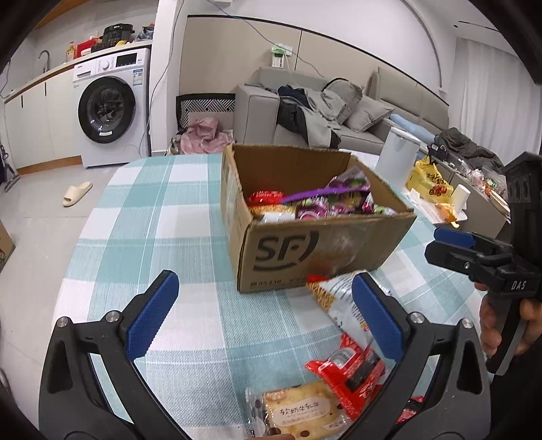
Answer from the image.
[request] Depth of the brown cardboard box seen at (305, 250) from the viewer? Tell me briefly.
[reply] Somewhere near 0.233 m.
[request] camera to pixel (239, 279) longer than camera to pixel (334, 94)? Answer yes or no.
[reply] No
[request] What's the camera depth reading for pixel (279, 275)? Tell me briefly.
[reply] Depth: 0.259 m.
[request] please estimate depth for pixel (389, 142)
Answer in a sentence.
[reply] I'd estimate 0.860 m.
